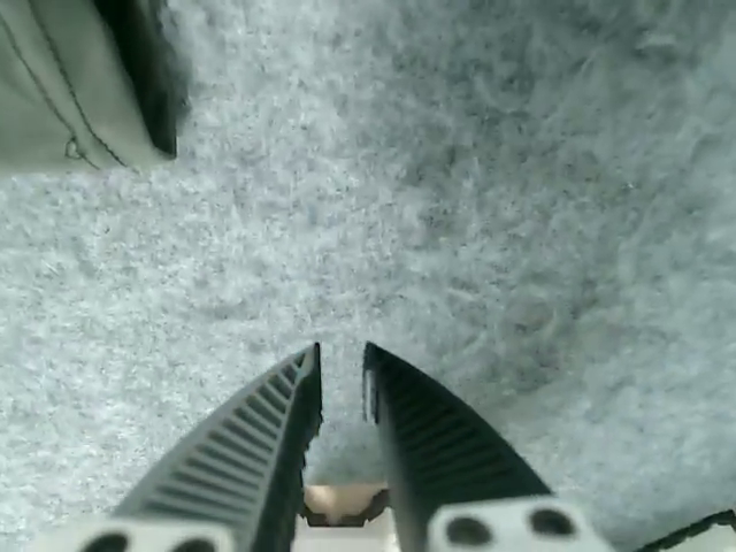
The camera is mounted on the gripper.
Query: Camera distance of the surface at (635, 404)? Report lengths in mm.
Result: 213
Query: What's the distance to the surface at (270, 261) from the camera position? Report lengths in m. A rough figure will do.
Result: 0.16
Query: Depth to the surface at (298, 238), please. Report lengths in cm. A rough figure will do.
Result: 15
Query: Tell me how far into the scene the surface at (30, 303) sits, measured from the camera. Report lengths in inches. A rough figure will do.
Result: 6
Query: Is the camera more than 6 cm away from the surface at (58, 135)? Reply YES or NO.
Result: YES
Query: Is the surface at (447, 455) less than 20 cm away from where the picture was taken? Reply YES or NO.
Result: YES
